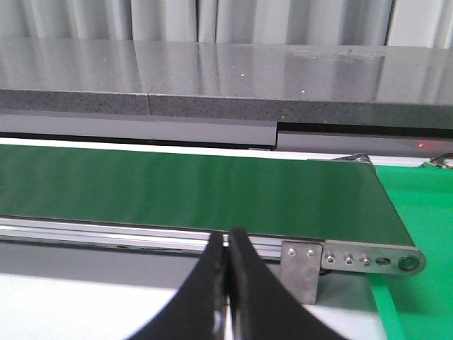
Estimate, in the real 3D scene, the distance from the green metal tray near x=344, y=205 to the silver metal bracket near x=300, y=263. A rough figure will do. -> approx. 8 centimetres
